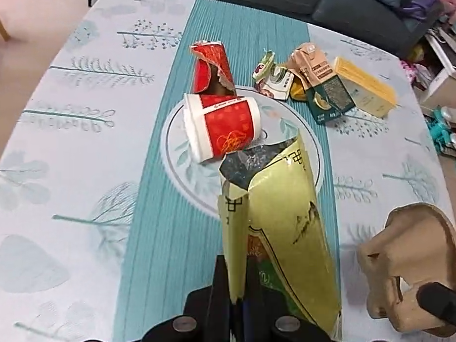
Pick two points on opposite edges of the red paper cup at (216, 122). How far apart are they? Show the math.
Actual size ≈ 8.9 cm
Endpoints: (185, 129), (259, 114)
Size in pixels = √((259 − 185)² + (129 − 114)²) = 76 px
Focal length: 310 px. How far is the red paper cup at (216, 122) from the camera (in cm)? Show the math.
Depth = focal length × actual size ÷ size in pixels = 310 × 8.9 ÷ 76 = 36.3 cm
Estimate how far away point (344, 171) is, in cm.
40.8
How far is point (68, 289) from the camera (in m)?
0.254
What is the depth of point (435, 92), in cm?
157.5
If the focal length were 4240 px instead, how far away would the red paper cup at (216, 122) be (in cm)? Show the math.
Depth = focal length × actual size ÷ size in pixels = 4240 × 8.9 ÷ 76 = 496.5 cm
